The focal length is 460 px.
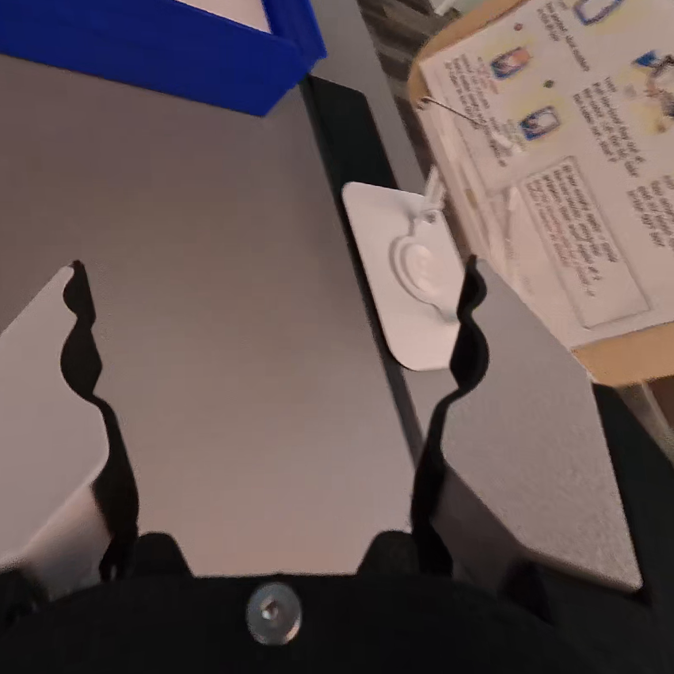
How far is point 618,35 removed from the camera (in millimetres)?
351

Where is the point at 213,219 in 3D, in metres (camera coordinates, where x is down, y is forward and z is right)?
(-0.110, 0.399, -0.116)

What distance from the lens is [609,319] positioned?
345 mm

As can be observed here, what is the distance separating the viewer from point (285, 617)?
5.5 cm

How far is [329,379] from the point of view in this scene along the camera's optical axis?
0.420 m

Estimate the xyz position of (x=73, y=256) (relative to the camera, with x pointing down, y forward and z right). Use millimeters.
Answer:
(-61, 312, -195)

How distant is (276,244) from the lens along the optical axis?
0.435m

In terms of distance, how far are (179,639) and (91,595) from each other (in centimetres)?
1.1

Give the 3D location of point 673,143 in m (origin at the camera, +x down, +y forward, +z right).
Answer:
(-0.135, 0.333, 0.223)

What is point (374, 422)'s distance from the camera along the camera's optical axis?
1.429ft

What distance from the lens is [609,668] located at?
0.188ft

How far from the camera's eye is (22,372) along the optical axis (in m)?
0.082

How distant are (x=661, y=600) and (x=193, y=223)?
0.384 metres

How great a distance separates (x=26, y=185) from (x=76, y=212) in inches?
1.52

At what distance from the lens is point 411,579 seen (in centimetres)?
5.8
